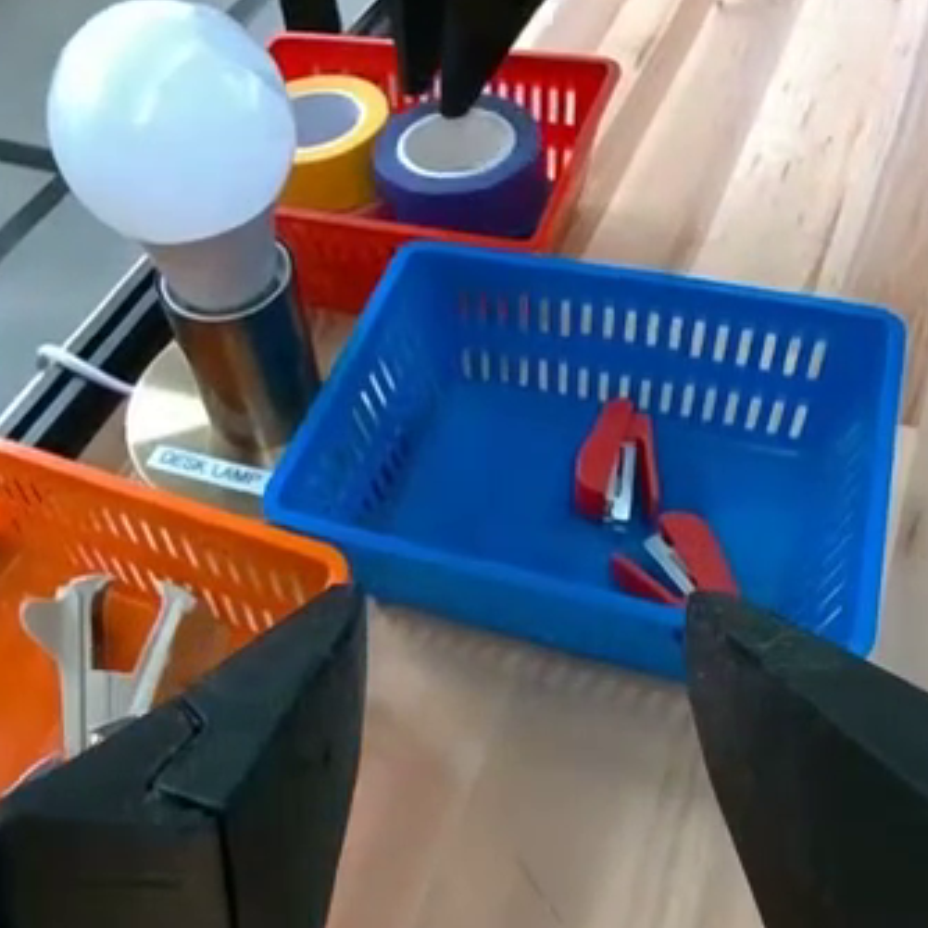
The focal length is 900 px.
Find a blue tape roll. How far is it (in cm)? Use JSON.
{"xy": [457, 165], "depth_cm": 32.6}
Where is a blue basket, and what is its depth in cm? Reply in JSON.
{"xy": [507, 337], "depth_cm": 30.6}
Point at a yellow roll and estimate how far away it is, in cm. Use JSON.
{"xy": [340, 104], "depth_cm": 35.4}
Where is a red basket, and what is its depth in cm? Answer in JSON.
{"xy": [562, 81], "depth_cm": 35.3}
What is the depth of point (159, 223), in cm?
21.8
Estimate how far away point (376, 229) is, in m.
0.306
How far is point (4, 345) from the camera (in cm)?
168.7
